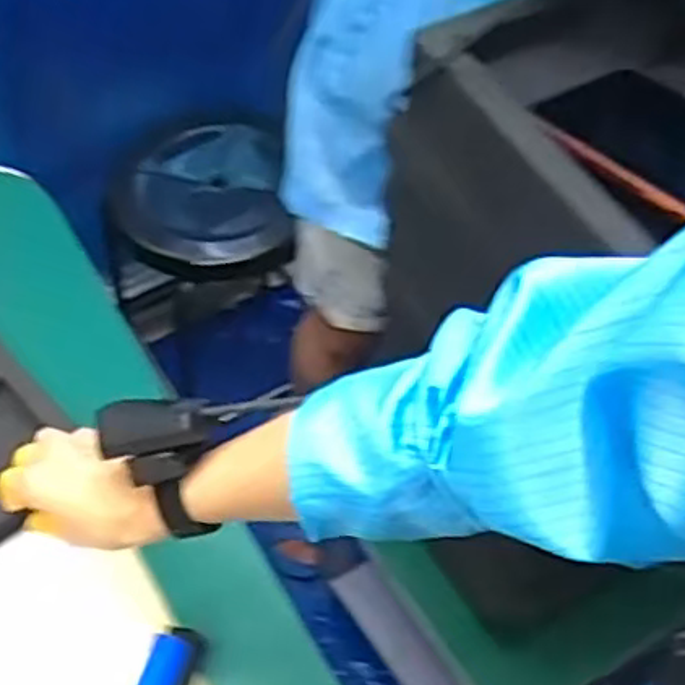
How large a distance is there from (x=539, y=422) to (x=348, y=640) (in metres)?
1.024

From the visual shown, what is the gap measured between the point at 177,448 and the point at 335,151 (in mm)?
414

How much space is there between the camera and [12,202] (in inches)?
33.10

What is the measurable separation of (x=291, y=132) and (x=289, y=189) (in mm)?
57

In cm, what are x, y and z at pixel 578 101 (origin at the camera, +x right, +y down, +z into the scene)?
(13.4, -13.7, 57.4)

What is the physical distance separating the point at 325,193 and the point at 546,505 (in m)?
0.576

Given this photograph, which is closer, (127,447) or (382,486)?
(382,486)

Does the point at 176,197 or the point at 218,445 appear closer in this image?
the point at 218,445

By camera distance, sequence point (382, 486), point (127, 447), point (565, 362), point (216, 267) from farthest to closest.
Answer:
1. point (216, 267)
2. point (127, 447)
3. point (382, 486)
4. point (565, 362)

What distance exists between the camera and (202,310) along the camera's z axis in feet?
5.034

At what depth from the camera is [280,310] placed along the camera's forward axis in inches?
63.96

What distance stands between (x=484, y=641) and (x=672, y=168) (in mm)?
453

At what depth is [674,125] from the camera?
0.592 meters

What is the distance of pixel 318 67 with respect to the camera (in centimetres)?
78.5

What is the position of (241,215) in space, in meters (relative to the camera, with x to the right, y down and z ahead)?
(-0.131, -0.160, 1.196)

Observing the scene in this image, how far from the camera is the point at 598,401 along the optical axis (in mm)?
283

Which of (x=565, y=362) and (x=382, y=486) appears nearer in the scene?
(x=565, y=362)

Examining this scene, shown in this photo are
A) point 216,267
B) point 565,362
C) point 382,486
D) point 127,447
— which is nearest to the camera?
point 565,362

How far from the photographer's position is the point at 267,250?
118.8 cm

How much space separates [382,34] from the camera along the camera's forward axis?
75.9cm

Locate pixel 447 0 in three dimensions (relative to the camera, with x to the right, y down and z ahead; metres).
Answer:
(0.073, -0.246, 0.721)

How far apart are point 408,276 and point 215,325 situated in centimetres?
91.5

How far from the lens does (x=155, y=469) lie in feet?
1.641
